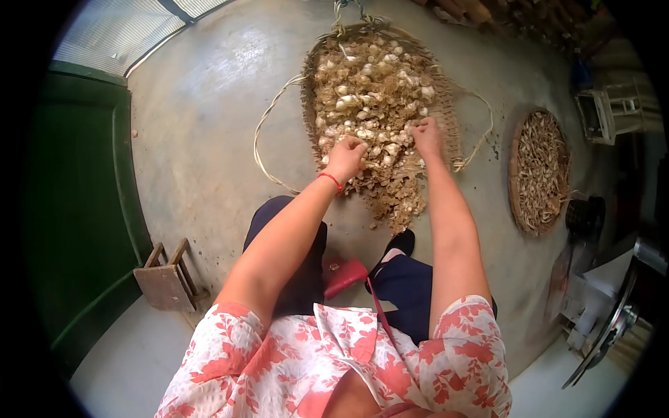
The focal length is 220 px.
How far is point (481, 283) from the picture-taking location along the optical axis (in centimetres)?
24.3

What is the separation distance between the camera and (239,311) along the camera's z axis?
0.20m

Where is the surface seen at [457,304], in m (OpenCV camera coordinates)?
(0.143, 0.124, 0.226)

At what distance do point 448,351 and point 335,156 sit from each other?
35.1 cm

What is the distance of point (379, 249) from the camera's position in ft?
2.18

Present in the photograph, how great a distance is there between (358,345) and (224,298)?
17.2cm

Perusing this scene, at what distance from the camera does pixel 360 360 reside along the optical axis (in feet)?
0.65

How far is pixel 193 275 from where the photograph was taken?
595mm

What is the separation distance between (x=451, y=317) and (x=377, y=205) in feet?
1.43

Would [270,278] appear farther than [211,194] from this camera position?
No

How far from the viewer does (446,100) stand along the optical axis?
1.614ft

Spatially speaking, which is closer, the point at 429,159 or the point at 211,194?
the point at 429,159

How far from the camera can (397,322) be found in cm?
43.0

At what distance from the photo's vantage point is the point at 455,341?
17.8cm

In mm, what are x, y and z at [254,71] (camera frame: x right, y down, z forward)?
(-272, -407, 509)

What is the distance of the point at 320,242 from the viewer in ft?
1.38

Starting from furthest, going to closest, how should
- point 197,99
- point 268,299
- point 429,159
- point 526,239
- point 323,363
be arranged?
point 526,239 > point 197,99 > point 429,159 > point 268,299 > point 323,363

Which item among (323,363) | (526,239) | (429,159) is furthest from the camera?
(526,239)

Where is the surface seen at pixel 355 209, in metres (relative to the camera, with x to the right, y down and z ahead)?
(0.031, 0.007, 0.636)

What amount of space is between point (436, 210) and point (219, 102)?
65.7cm

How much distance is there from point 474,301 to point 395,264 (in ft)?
1.13

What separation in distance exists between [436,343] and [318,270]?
0.27 m

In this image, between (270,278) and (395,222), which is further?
(395,222)
